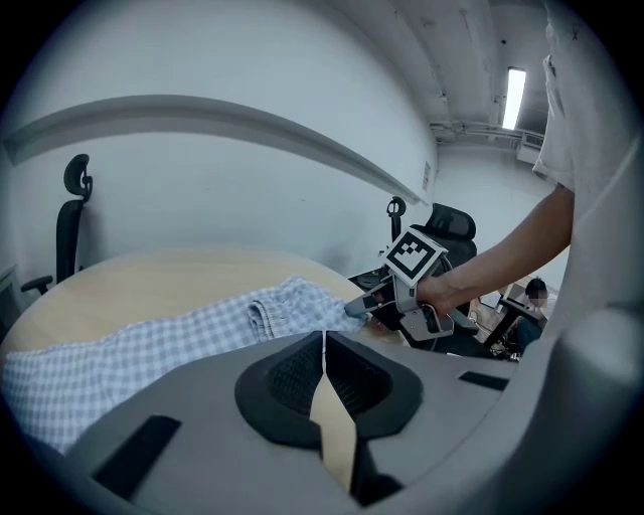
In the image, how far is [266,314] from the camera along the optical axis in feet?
0.835

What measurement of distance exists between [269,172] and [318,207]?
1.697 ft

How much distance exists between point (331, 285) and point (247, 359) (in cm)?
35.6

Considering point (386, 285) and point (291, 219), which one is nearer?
point (386, 285)

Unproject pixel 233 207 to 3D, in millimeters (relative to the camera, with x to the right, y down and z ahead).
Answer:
(-570, -316, 877)

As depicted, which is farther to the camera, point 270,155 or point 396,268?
point 270,155

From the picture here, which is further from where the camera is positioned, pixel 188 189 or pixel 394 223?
pixel 394 223

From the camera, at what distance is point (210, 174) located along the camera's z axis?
2.344 feet

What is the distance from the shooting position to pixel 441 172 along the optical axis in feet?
8.986

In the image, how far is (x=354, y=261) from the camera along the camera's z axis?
193.3 centimetres

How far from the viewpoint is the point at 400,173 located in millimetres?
1784

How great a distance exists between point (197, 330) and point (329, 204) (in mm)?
1361

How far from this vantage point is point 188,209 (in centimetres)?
69.5

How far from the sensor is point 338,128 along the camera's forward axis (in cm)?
99.7

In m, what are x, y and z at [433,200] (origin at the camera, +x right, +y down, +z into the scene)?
(2.570, -1.308, 2.979)

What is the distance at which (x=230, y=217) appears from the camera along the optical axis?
883 mm

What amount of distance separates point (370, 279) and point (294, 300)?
1.845m
